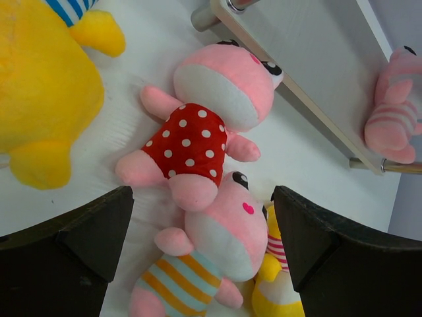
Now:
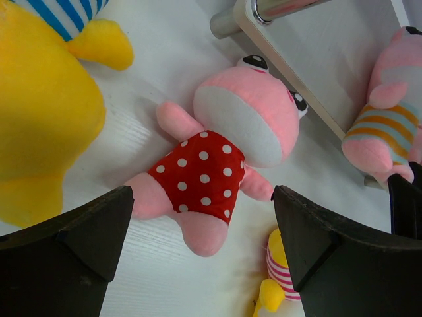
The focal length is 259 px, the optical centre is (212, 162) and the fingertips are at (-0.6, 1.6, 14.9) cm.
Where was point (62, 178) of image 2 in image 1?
[70, 146]
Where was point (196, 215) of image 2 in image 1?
[183, 176]
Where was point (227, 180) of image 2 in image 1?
[207, 141]
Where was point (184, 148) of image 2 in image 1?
[167, 122]
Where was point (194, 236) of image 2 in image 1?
[180, 193]
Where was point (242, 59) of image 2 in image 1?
[217, 43]
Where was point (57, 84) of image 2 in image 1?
[63, 60]
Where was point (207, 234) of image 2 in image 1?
[190, 188]
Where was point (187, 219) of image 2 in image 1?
[175, 181]
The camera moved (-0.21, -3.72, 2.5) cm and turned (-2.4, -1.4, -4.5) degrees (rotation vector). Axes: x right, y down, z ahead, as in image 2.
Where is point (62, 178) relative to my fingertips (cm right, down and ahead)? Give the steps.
Same point in image 1: (70, 146)
Lens distortion: small
Without the rotation = (70, 146) rotated by (2.4, 1.4, 4.5) degrees = (80, 125)
Shift in y = 125 - 178 = -53 px
Pixels from centre = 125 - 162 = -37 px
Depth = (focal length * move down - pixels from centre * move ahead) / shift = (259 * (-3.72) - (-37) * 2.5) / (-53) = (-963.48 - (-92.5)) / (-53) = -870.98 / (-53) = 16.4 cm
Right of the camera = (x - centre x) * depth / focal length = (62 - 212) * 16.4 / 259 = -9.5 cm
Down from the camera = (y - centre y) * depth / focal length = (178 - 162) * 16.4 / 259 = 1.0 cm
From the fingertips = (right, down, depth) - fingertips = (-9.5, 1.0, 16.4) - (-0.6, 1.6, 14.9) = (-8.9, -0.6, 1.5) cm
Would the fingertips close on that exact spot? no
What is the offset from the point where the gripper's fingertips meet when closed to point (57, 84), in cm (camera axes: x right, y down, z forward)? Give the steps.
Same point in image 1: (63, 60)
Lens distortion: small
Without the rotation = (63, 60) rotated by (2.4, 1.4, 4.5) degrees = (78, 37)
Shift in y = 37 - 84 = -47 px
Pixels from centre = 37 - 162 = -125 px
Depth = (focal length * move down - pixels from centre * move ahead) / shift = (259 * (-3.72) - (-125) * 2.5) / (-47) = (-963.48 - (-312.5)) / (-47) = -650.98 / (-47) = 13.9 cm
Right of the camera ≈ -8.5 cm
Down from the camera ≈ -4.2 cm
From the fingertips = (right, down, depth) - fingertips = (-8.5, -4.2, 13.9) - (-0.6, 1.6, 14.9) = (-7.9, -5.8, -1.0) cm
Would the fingertips close on that exact spot? no
